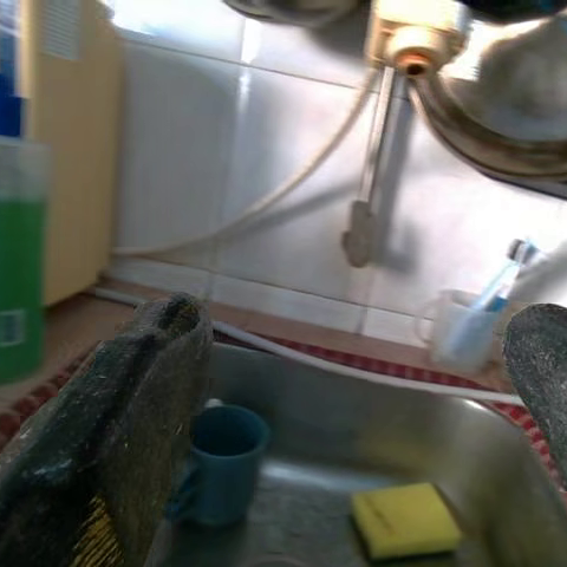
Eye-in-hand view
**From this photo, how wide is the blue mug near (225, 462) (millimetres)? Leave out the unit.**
59

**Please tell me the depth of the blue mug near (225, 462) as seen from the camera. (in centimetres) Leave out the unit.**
42.0

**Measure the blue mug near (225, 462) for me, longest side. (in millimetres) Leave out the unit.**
115

